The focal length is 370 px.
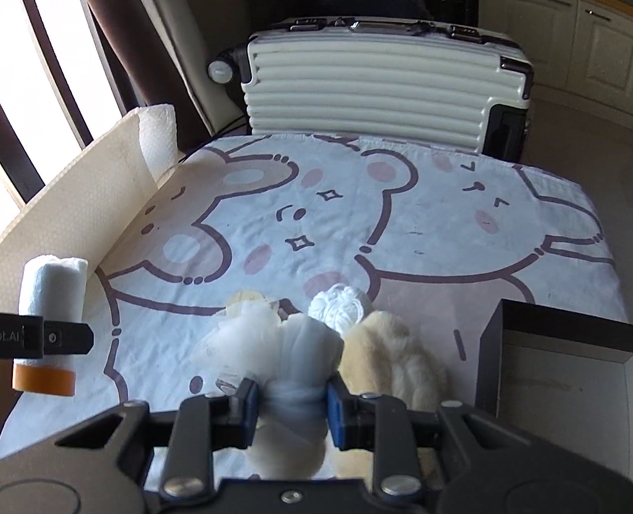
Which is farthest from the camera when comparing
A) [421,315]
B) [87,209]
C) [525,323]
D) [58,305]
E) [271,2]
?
[271,2]

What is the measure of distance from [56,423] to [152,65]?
577 millimetres

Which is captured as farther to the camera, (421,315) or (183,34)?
(183,34)

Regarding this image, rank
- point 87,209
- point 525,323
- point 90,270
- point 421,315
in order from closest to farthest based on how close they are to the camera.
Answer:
point 525,323 < point 421,315 < point 87,209 < point 90,270

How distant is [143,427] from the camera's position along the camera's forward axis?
74mm

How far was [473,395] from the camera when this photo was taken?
30.8 centimetres

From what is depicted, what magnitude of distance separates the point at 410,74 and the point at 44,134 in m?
0.605

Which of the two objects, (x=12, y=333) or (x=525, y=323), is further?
(x=525, y=323)

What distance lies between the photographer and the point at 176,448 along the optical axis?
2.45 inches

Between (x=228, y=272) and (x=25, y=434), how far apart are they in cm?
33.7

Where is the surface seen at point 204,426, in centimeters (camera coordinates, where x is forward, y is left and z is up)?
(7.3, 2.5, -3.7)

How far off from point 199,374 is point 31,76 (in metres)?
0.551

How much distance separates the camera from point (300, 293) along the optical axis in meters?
0.411

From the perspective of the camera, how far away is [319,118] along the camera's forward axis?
615mm

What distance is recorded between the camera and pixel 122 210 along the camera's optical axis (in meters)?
0.539

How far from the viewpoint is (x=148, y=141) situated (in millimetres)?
561

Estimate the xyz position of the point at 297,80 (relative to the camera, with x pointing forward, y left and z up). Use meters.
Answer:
(0.568, 0.028, 0.295)

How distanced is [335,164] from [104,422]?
0.542m

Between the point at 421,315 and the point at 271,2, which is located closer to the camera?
the point at 421,315

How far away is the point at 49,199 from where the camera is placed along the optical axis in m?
0.397

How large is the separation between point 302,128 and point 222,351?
57.3 centimetres

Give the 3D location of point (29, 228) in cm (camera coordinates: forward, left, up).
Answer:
(37.0, 36.6, 4.6)

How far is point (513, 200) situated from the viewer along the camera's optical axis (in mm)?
491
